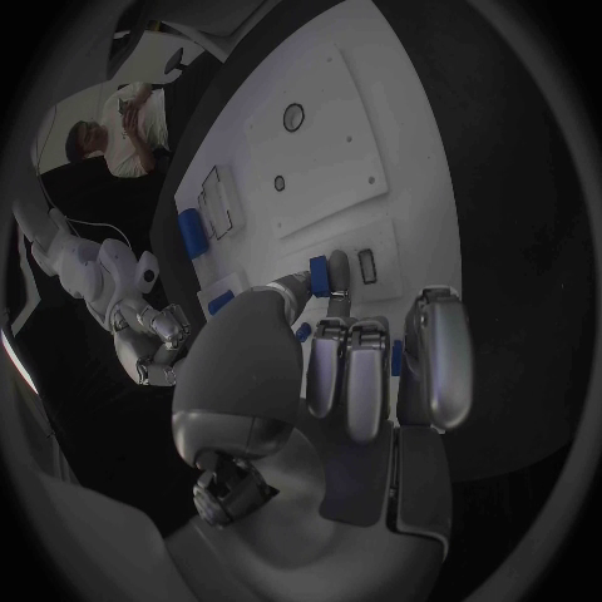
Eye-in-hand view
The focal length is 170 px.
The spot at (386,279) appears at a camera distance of 124 millimetres.
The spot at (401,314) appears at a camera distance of 133 millimetres.
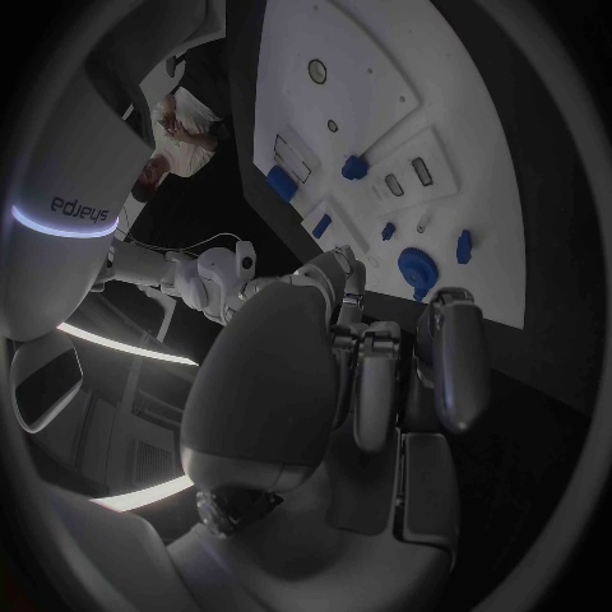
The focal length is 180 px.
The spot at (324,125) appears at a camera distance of 148 millimetres.
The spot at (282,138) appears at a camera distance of 188 millimetres.
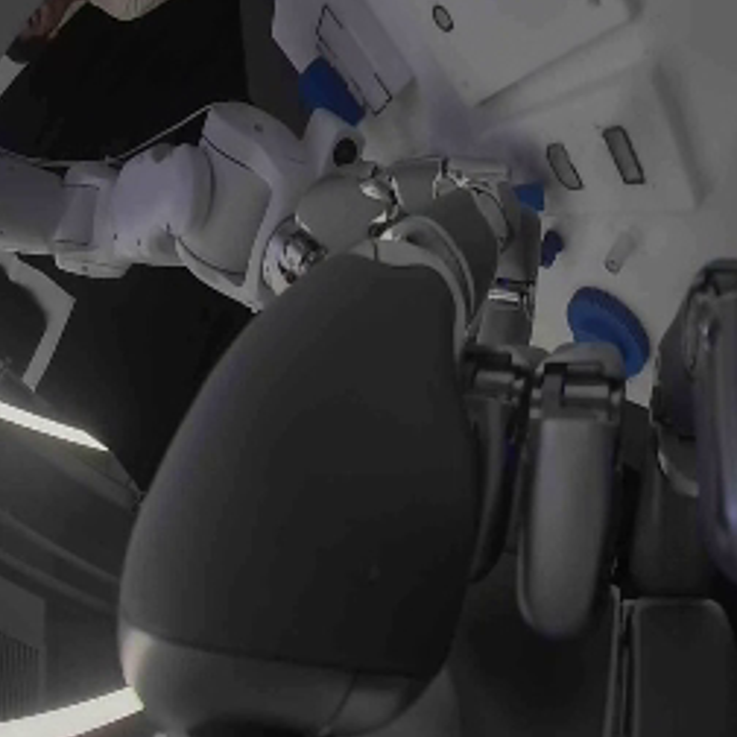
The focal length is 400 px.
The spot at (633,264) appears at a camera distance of 173 millimetres.
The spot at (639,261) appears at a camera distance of 168 millimetres.
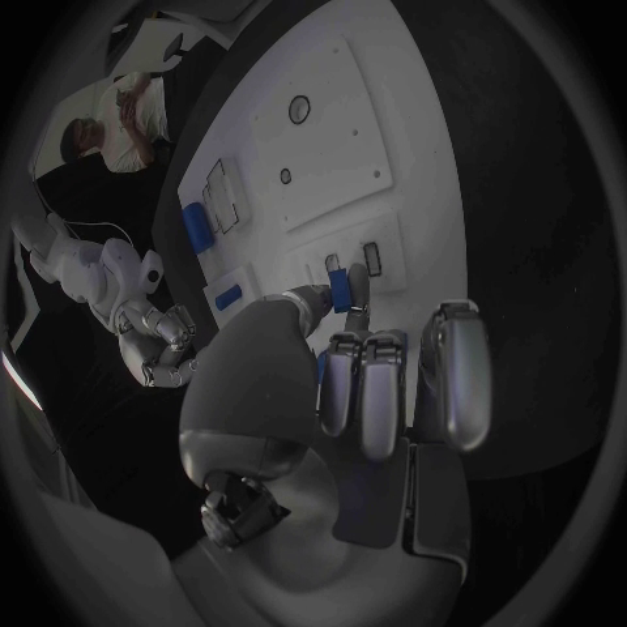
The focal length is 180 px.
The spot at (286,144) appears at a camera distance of 128 millimetres.
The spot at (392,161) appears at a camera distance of 106 millimetres.
